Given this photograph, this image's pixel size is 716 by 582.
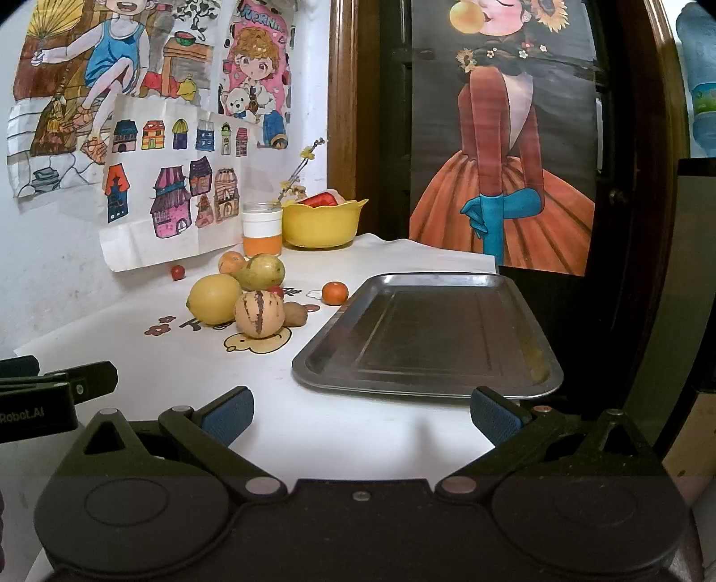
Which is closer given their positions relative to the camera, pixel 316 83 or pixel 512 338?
pixel 512 338

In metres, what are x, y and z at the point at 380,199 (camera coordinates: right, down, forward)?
(0.060, -0.339, 1.009)

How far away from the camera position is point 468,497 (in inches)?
2.01

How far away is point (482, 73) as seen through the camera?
0.776 metres

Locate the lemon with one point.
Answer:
(213, 299)

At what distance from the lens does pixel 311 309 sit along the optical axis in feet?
1.291

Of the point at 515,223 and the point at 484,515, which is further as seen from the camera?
the point at 515,223

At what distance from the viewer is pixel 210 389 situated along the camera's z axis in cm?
23.3

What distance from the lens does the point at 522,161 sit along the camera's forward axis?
2.772 feet

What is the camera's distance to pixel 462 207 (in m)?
0.950

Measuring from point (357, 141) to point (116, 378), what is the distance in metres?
0.792

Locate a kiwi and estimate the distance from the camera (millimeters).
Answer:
(296, 315), 338 millimeters

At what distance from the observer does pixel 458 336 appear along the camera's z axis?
12.32 inches

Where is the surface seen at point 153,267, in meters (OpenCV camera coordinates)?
(-0.320, -0.064, 0.446)

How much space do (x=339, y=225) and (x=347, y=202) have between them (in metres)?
0.058

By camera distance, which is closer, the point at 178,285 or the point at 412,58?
the point at 178,285

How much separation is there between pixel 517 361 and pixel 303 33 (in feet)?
3.018

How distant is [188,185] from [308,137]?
43.9 cm

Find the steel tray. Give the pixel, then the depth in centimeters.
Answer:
(429,335), 32.2 centimeters

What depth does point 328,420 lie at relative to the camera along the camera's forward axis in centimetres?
20.8
